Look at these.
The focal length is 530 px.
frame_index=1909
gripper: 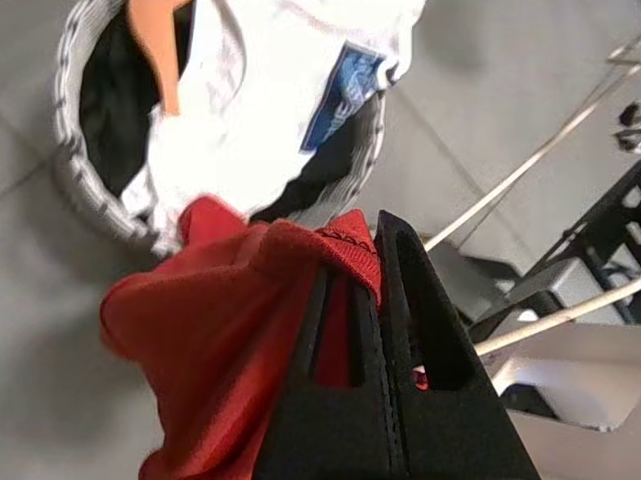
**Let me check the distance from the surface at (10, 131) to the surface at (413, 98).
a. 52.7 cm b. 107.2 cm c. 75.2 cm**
c

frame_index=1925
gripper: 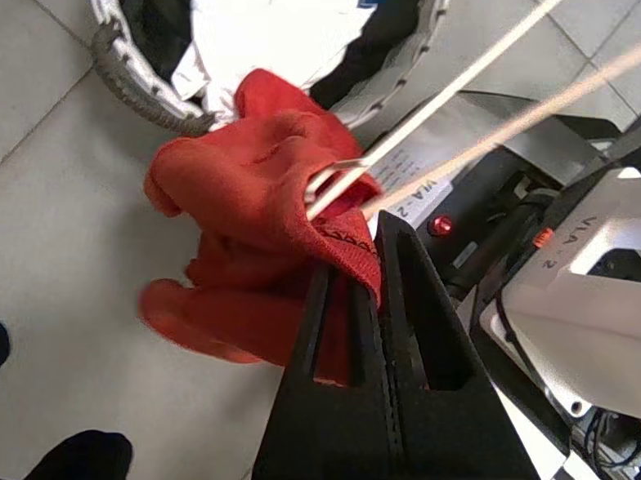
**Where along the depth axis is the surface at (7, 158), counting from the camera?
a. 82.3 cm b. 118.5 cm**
a

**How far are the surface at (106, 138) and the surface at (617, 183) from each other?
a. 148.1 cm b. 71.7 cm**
b

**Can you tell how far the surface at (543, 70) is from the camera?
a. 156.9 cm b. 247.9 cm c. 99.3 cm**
c

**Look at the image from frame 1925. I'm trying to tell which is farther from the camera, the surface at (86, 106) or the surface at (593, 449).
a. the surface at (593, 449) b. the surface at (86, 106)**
b

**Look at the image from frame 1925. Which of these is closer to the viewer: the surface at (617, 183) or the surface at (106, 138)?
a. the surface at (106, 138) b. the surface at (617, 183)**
b

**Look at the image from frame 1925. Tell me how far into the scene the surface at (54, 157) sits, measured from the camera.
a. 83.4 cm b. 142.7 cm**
a

